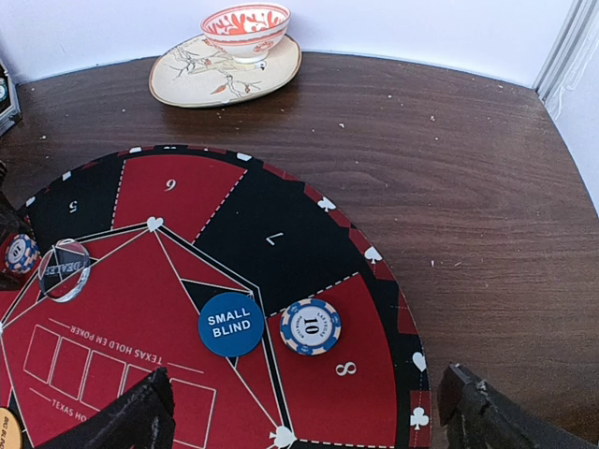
1. How far apart are the fingertips and the blue small-blind disc? Reply in plain English.
About 136 mm.
